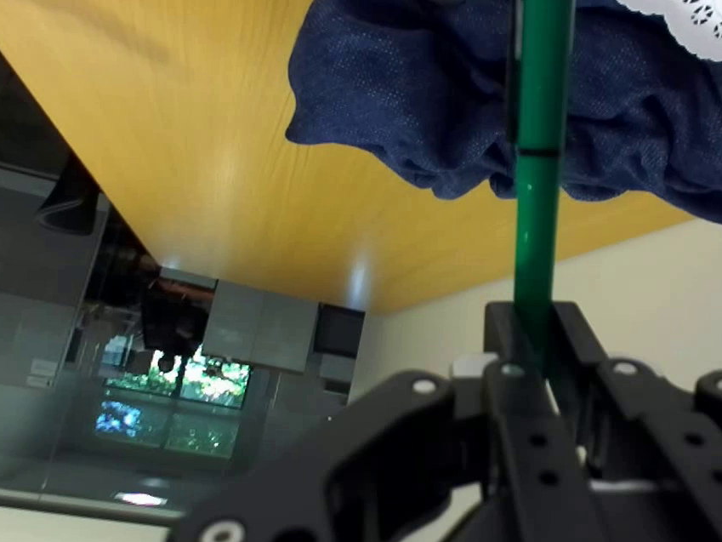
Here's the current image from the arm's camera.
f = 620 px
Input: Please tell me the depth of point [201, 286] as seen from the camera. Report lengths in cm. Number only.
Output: 531.8
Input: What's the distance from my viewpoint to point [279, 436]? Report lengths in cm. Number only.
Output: 535.0
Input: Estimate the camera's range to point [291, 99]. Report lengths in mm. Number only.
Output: 771
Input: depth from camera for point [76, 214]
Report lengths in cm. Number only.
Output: 157.2
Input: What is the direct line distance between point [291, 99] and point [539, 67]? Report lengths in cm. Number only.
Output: 67.1
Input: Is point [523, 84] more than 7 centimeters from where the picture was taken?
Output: Yes
